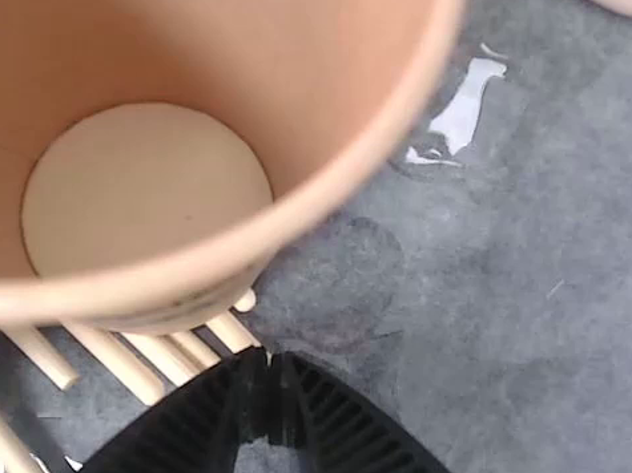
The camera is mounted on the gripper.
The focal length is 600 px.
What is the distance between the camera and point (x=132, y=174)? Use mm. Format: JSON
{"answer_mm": 138}

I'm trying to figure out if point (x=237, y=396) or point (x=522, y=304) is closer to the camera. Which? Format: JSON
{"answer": "point (x=237, y=396)"}

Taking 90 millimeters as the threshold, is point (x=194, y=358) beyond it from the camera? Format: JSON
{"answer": true}

